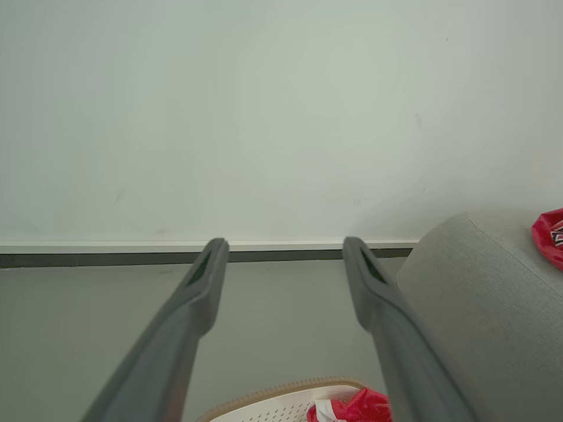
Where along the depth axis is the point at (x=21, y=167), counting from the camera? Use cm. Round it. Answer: The depth is 50 centimeters.
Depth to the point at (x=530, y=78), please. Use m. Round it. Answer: Depth: 0.68 meters.
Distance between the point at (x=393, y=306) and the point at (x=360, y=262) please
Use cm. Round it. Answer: Somewhere around 2 centimeters.
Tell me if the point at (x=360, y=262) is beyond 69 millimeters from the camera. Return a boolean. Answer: True
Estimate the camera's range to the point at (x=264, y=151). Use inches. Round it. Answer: It's 24 inches away.
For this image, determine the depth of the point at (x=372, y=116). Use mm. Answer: Approximately 635 millimeters.
